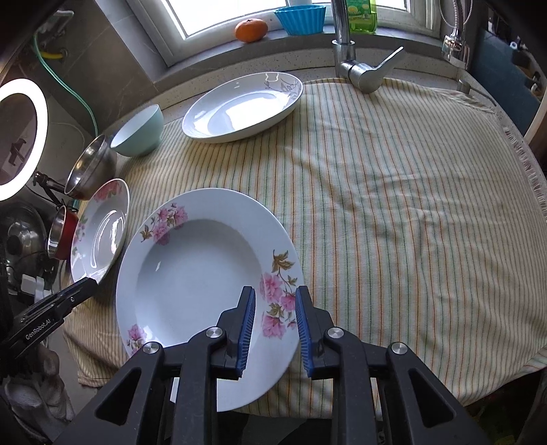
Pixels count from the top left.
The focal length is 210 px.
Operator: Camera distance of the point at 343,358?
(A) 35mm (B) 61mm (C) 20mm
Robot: (B)
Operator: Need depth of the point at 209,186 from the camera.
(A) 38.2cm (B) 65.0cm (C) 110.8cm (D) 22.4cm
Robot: (D)
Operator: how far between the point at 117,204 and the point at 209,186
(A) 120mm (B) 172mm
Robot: (B)
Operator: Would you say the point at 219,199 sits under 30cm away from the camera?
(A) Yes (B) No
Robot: (A)
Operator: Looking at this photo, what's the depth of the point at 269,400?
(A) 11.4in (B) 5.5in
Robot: (B)
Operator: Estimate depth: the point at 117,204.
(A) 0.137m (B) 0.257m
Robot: (B)
